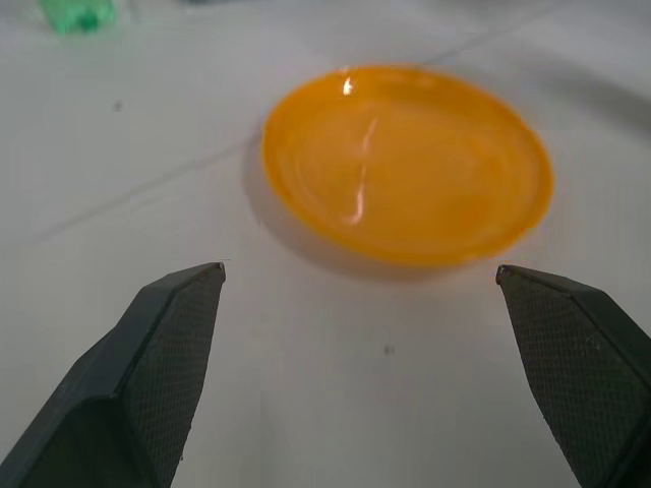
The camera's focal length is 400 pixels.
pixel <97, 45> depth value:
0.400 m
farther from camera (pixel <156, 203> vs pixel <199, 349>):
pixel <156, 203>
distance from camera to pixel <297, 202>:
0.256 m
